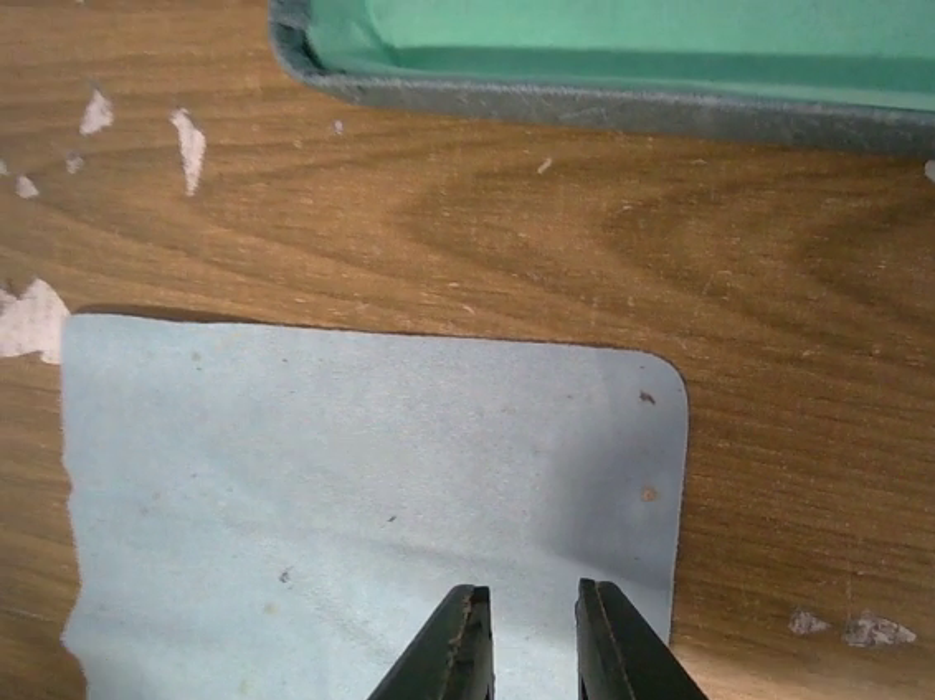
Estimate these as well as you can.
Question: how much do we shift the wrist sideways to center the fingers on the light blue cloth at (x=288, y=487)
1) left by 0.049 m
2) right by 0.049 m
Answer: 1

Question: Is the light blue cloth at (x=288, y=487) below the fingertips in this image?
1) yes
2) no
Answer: 2

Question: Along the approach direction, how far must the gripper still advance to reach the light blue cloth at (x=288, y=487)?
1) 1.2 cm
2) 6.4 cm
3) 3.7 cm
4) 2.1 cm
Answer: 3

